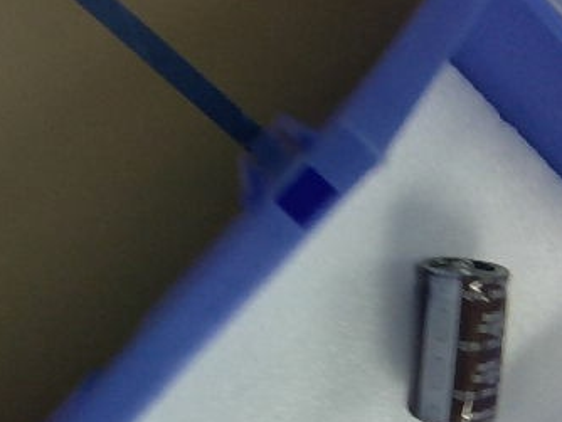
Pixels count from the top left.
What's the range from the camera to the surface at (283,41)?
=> about 27.6 centimeters
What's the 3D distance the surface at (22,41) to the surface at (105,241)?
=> about 7.5 centimeters
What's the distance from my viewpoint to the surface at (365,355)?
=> about 29.7 centimeters
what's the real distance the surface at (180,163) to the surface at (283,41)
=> about 5.6 centimeters
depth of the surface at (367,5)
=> about 27.7 centimeters
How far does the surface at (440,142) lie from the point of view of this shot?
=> about 28.4 centimeters
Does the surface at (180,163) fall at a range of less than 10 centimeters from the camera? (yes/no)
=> no
